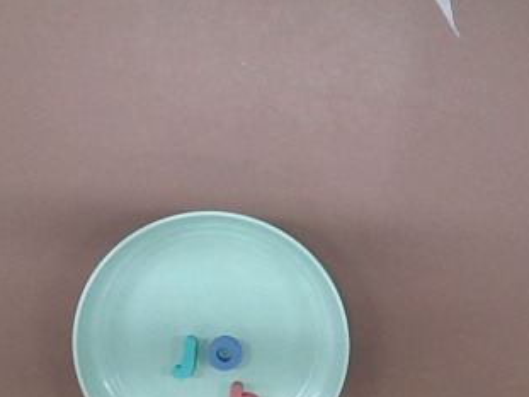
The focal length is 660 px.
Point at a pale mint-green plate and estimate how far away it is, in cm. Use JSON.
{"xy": [210, 275], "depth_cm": 48.6}
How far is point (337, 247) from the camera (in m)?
0.48
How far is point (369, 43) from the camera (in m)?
0.46
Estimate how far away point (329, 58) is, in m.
0.46
